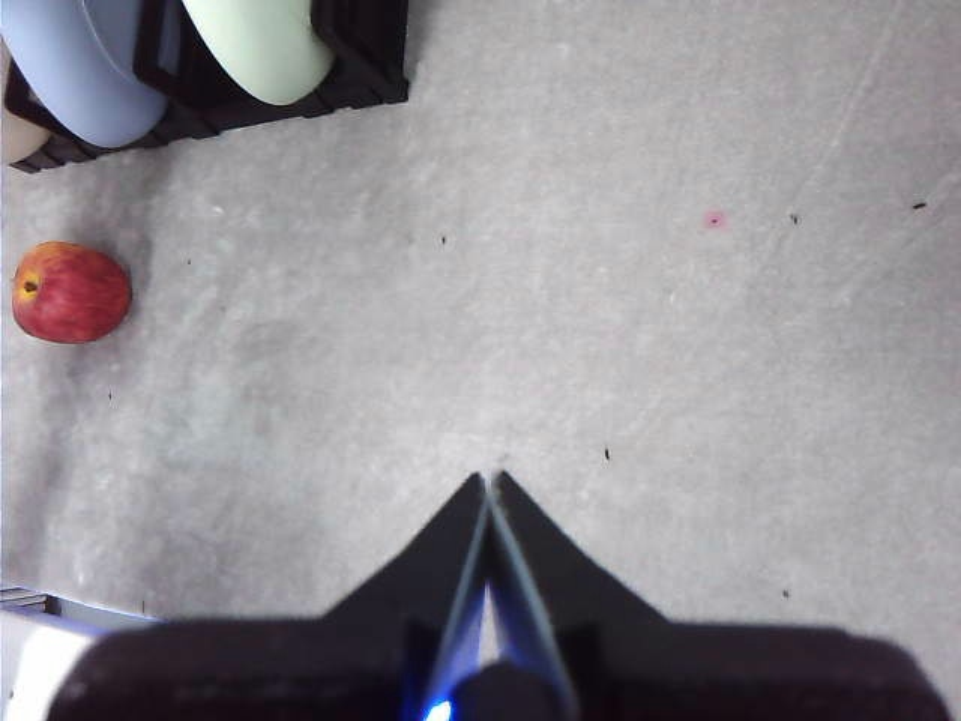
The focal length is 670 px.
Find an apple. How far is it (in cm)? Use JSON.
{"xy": [69, 293], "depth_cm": 47.6}
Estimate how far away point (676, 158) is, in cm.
36.4
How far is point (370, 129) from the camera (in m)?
0.45
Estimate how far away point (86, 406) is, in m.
0.53
